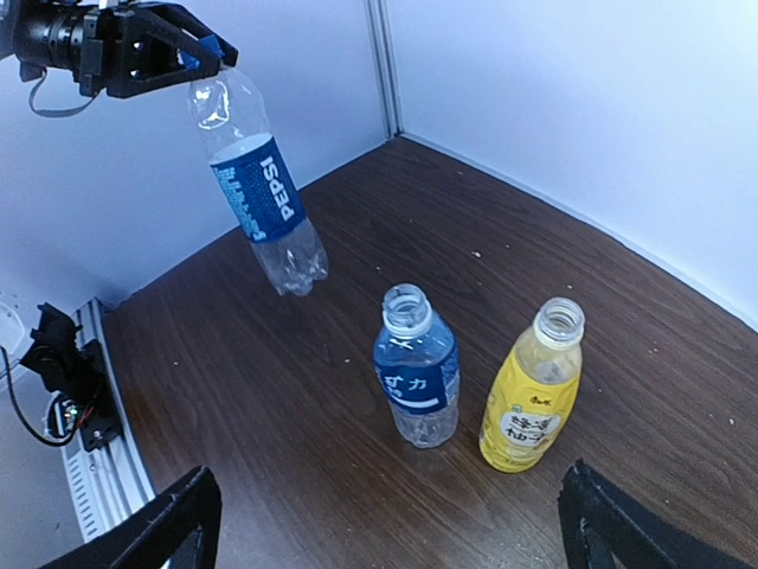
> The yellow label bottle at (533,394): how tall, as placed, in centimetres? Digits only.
21.2
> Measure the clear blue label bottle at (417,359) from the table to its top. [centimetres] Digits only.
20.5
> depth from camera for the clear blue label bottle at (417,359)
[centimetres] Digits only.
26.6
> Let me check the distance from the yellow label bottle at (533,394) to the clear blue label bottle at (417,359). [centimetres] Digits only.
8.2
